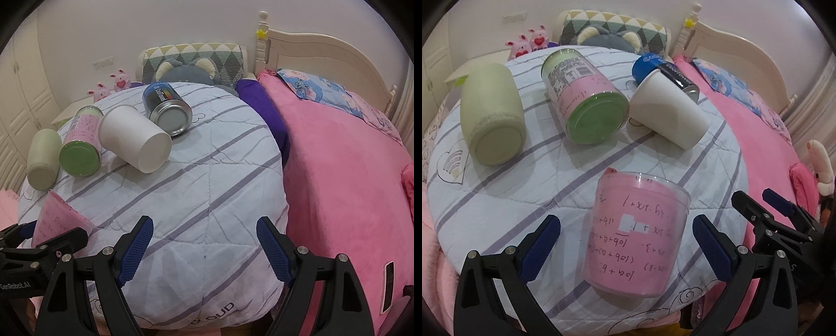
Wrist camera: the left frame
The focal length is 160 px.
- Looking at this photo, would you say pixel column 212, row 250 is nearer to the camera than the pink blanket near column 336, row 180?
(A) No (B) Yes
- (B) Yes
- In three-dimensional space, how far apart are the pink blanket near column 336, row 180 and pixel column 222, row 57?
(A) 907 millimetres (B) 1951 millimetres
- (A) 907 millimetres
- What is the depth value of pixel column 220, row 293?
(A) 27 millimetres (B) 112 millimetres (C) 55 millimetres
- (B) 112 millimetres
- Check whether the distance from the camera to pixel column 237, row 162 is below 300 millimetres.
(A) Yes (B) No
- (A) Yes
- Could you tell me how far apart pixel column 212, row 250 and pixel column 75, row 168 really are?
(A) 137 millimetres (B) 321 millimetres (C) 209 millimetres (D) 89 millimetres
- (C) 209 millimetres
- Please report the distance between the lens and pixel column 75, row 168.
(A) 171 millimetres (B) 366 millimetres (C) 784 millimetres (D) 1675 millimetres
- (A) 171 millimetres
